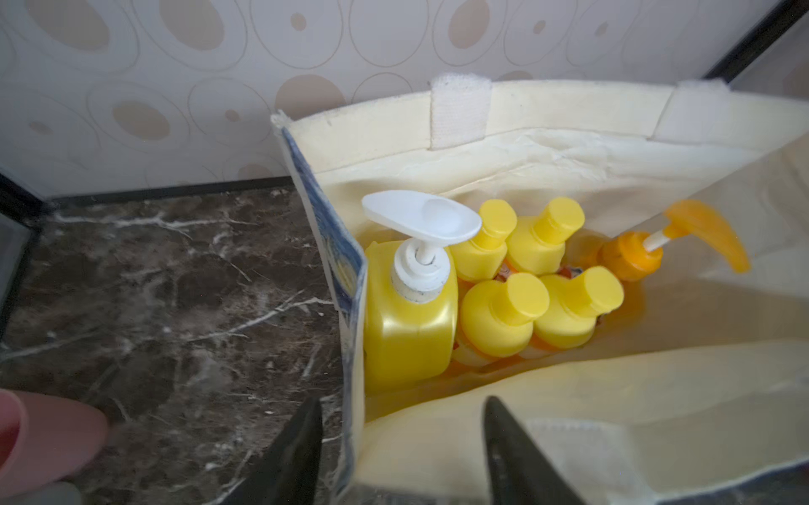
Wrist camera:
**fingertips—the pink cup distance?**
0.360 m

